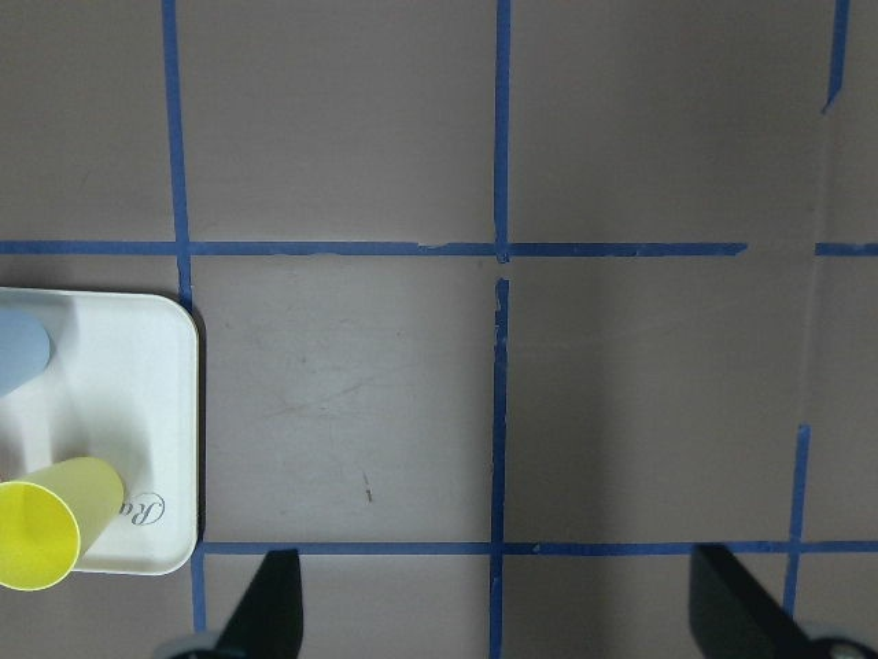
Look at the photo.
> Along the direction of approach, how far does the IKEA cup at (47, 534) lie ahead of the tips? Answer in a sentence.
The along-axis distance from the fingertips to the IKEA cup at (47, 534) works out to 29.8 cm.
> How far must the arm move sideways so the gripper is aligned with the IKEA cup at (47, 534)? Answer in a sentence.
Compared with the fingertips, the IKEA cup at (47, 534) sits off to the side by 30.6 cm to the left.
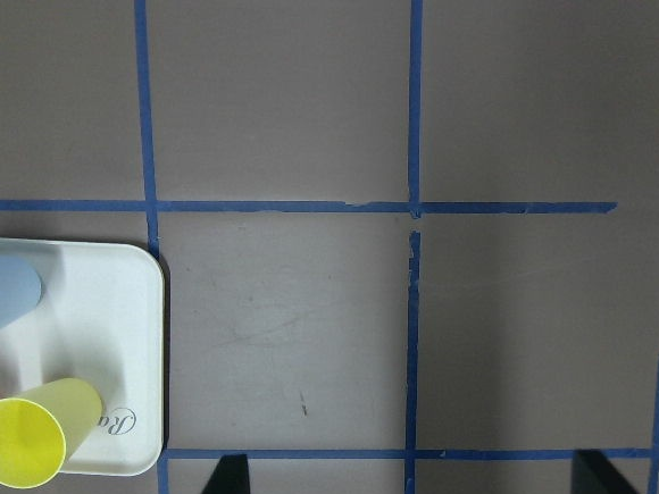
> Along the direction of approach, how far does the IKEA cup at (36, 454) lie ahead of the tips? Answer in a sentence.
The along-axis distance from the fingertips to the IKEA cup at (36, 454) works out to 28.6 cm.
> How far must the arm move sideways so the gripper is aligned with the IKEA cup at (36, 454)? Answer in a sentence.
Compared with the fingertips, the IKEA cup at (36, 454) sits off to the side by 30.1 cm to the left.
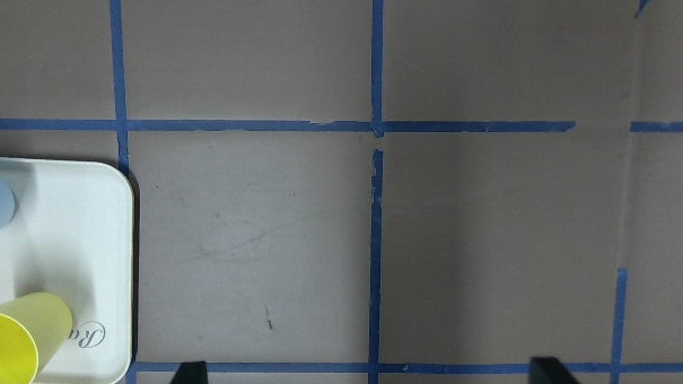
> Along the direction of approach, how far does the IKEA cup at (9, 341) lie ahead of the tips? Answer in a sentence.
The along-axis distance from the fingertips to the IKEA cup at (9, 341) works out to 30.8 cm.
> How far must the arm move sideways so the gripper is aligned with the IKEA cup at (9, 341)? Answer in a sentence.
Compared with the fingertips, the IKEA cup at (9, 341) sits off to the side by 30.2 cm to the left.
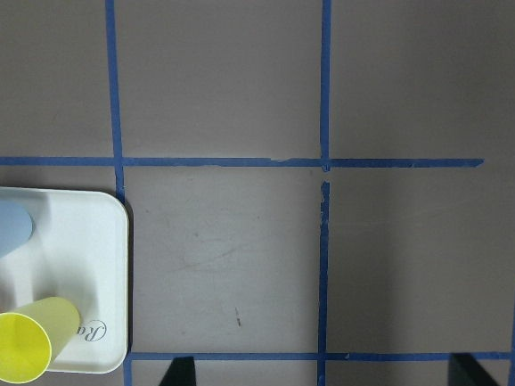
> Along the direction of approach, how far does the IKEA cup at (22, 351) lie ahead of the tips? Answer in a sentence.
The along-axis distance from the fingertips to the IKEA cup at (22, 351) works out to 28.2 cm.
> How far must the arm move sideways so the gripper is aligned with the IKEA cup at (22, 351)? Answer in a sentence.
Compared with the fingertips, the IKEA cup at (22, 351) sits off to the side by 30.5 cm to the left.
